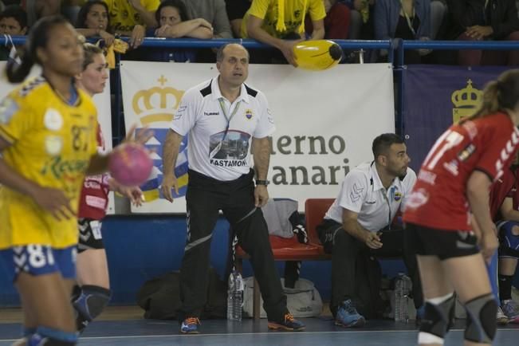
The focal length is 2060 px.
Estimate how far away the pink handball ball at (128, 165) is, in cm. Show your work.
Opposite edges: (108, 165), (153, 165)
Real span ≈ 21.2 cm
Apparent span = 153 − 108 = 45 px
Depth = focal length × real span ÷ apparent span = 2060 × 21.2 ÷ 45 = 970.5 cm
